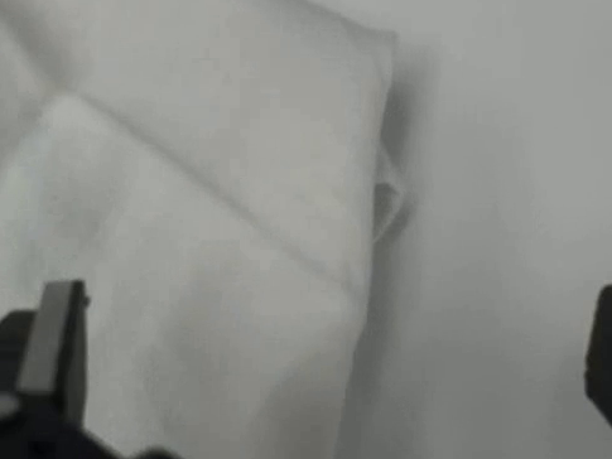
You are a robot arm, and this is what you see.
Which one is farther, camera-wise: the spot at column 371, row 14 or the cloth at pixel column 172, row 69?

the spot at column 371, row 14

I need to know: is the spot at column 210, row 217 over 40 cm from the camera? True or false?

false

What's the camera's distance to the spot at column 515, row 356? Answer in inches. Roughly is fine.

11 in

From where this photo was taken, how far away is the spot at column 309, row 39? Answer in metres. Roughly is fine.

0.23 m

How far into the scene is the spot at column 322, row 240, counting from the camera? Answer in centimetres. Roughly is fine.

22 cm

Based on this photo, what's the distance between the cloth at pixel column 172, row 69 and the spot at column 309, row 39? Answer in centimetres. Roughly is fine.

3 cm

